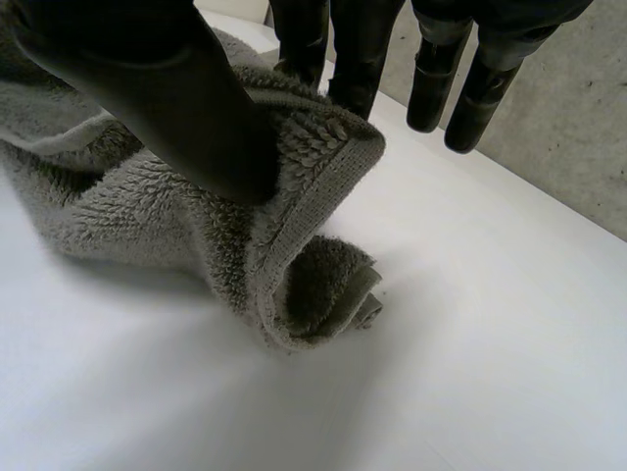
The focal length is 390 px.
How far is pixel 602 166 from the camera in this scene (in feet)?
1.755

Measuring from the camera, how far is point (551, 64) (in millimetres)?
552

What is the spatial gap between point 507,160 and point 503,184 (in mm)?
105

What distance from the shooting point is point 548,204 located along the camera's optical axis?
540 mm

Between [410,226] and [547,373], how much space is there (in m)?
0.157

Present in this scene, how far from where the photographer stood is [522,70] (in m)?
0.578

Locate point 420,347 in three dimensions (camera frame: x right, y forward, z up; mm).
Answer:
(71, 248, -74)

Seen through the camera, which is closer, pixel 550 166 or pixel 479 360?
pixel 479 360

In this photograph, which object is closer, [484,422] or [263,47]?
[484,422]

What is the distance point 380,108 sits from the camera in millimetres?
640

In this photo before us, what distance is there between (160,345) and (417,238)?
23.9 cm

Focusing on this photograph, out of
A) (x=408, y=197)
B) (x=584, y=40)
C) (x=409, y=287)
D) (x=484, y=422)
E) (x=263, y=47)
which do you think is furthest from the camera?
(x=263, y=47)

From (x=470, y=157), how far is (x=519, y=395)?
1.382 ft

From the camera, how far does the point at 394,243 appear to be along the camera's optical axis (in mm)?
329

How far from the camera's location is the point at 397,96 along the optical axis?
723 millimetres

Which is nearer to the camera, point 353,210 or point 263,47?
point 353,210

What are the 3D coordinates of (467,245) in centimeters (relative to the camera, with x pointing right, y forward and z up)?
(15.1, 36.8, -1.3)

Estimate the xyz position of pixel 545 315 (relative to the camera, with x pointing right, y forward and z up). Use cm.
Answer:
(20.0, 32.5, -7.1)

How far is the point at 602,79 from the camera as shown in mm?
517

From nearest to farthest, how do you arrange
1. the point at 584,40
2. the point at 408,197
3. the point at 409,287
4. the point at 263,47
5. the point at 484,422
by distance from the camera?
the point at 484,422 → the point at 409,287 → the point at 408,197 → the point at 584,40 → the point at 263,47

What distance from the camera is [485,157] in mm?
616

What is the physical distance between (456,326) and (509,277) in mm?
110
